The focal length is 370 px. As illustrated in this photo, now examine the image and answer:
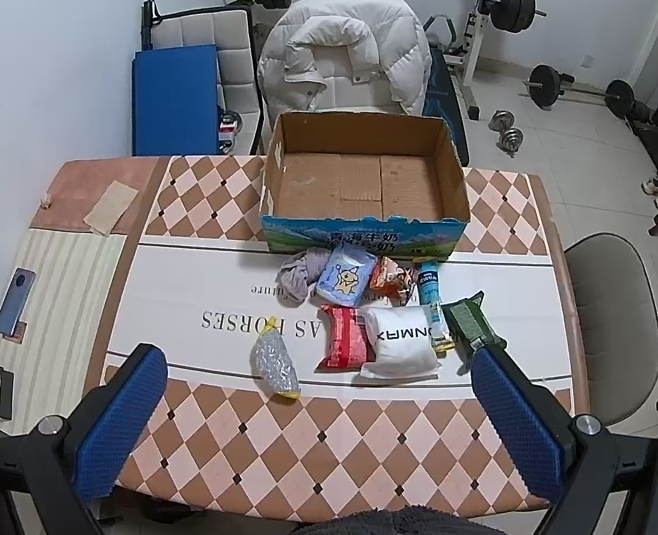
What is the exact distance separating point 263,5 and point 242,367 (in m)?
1.711

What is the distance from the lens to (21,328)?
21.14 inches

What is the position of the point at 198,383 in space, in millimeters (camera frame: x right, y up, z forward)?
(-196, -179, 521)

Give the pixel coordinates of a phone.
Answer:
[14,301]

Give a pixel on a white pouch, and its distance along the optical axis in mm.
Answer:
[400,340], 499 mm

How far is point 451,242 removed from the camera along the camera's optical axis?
1.896ft

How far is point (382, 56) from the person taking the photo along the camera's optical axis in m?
1.055

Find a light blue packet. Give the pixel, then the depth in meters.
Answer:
[346, 277], 0.568 meters

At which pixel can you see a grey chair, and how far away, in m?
(610,303), 0.517 m

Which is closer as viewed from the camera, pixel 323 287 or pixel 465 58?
pixel 323 287

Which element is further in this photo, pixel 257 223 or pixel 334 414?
pixel 257 223

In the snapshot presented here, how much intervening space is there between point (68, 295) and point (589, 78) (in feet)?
10.279

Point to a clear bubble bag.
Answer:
(273, 363)

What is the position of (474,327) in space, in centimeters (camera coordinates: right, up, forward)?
(22.0, -9.2, 52.4)

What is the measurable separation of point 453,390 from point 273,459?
28.2 centimetres

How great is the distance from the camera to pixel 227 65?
107.9cm

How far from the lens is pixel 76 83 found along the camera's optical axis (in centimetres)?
70.6

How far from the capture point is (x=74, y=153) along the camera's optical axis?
77.2cm

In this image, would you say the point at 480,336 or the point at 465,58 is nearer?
the point at 480,336

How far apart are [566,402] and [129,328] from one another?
74.8 centimetres

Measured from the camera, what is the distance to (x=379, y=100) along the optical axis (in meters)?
1.205

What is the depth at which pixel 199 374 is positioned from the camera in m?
0.527

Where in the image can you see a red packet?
(343, 337)
